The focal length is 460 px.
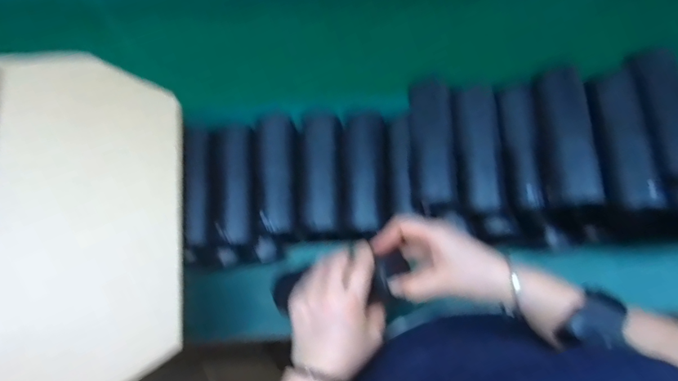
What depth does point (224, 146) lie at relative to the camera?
0.61m

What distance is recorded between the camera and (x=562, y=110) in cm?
51.2

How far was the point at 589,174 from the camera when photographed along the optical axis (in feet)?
1.57

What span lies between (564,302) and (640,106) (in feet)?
0.88

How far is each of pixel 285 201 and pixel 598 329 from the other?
0.36 m

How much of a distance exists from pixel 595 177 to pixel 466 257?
17.3cm

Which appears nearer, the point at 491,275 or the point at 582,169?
the point at 491,275

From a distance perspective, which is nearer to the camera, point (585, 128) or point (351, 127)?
point (585, 128)

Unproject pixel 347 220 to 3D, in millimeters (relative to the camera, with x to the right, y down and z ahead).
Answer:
(11, 37, 575)

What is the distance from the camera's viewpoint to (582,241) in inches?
24.96

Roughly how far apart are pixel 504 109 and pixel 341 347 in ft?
1.13

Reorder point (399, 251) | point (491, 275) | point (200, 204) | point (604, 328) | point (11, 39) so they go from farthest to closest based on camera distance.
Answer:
point (11, 39), point (200, 204), point (399, 251), point (491, 275), point (604, 328)

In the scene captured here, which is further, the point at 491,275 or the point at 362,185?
the point at 362,185

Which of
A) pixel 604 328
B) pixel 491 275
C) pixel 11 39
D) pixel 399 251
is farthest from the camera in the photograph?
pixel 11 39

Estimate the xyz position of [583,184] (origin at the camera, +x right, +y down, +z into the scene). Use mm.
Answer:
(256, -6, 480)

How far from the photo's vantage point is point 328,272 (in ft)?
1.48

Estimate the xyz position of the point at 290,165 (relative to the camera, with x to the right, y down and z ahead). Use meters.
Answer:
(-0.064, -0.033, 0.602)

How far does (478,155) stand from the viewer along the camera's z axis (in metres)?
0.54

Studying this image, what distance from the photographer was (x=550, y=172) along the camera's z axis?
511 mm

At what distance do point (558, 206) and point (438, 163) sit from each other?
0.14 metres

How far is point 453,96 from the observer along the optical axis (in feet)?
1.87

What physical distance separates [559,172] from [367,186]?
0.22 metres

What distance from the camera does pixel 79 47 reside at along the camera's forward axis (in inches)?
34.60
